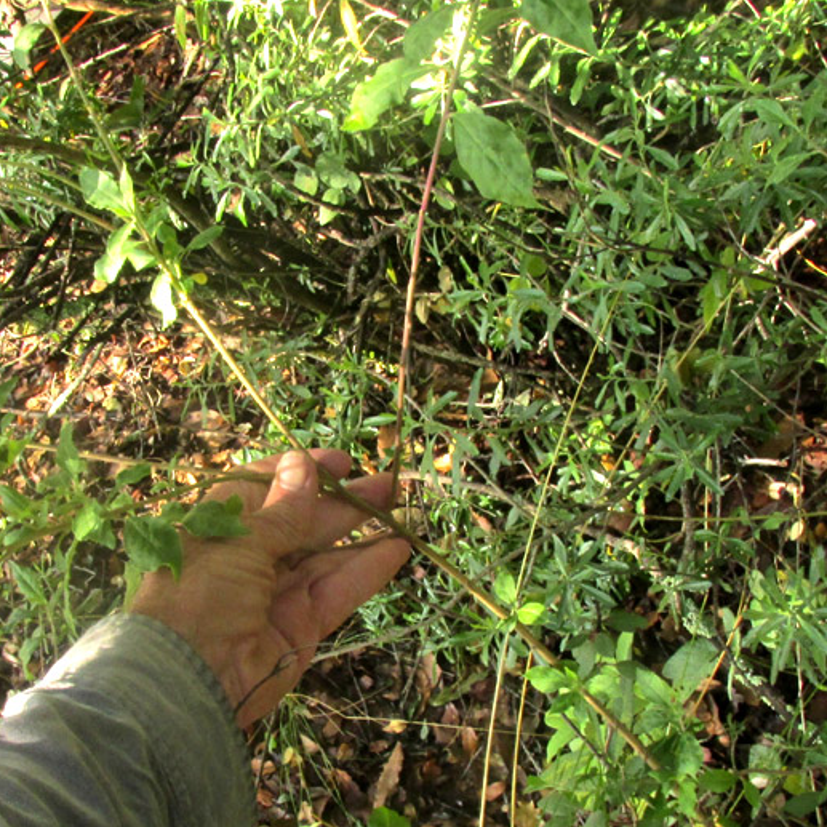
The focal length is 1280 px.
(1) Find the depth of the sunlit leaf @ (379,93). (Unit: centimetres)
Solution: 65.9
